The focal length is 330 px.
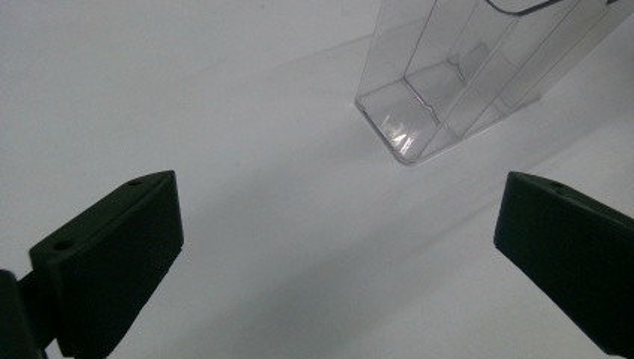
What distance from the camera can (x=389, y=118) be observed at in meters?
0.204

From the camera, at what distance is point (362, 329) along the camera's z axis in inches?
5.99

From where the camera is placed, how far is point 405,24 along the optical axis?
151mm

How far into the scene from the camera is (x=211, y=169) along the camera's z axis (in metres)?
0.183

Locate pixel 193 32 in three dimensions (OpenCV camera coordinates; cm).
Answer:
(-8.8, -10.5, 22.9)

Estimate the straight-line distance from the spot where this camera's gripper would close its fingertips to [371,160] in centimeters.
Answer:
8.6

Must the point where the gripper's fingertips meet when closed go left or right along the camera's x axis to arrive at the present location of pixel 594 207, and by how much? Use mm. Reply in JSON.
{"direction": "right", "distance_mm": 49}

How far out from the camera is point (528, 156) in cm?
20.4

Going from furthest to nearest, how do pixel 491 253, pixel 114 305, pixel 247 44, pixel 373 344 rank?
pixel 247 44, pixel 491 253, pixel 373 344, pixel 114 305

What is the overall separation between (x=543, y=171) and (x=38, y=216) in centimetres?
28.6

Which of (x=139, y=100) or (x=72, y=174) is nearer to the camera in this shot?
(x=72, y=174)

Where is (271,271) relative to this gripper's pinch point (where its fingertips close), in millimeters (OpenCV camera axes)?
(-33, 43, 49)

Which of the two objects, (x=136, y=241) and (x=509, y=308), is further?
(x=509, y=308)

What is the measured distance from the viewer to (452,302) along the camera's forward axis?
16.1 centimetres

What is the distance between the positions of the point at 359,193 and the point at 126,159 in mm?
133

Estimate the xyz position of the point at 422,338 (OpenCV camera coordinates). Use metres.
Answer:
(0.050, 0.075, 0.152)

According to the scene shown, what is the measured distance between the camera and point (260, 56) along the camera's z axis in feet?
0.736

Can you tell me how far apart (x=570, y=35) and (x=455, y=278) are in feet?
0.416

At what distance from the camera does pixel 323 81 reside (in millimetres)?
218

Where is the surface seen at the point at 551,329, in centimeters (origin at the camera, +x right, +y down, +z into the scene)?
(11.5, 7.4, 15.9)

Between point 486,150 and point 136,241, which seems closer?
point 136,241

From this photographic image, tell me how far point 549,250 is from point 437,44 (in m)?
0.101

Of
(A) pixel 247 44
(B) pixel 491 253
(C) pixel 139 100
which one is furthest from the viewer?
(A) pixel 247 44

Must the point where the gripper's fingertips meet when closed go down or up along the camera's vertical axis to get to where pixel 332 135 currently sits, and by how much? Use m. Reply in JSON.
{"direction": "up", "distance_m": 0.029}

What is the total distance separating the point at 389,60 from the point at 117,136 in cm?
16.2

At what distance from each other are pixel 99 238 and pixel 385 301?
0.433 ft

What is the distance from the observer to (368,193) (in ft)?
0.604
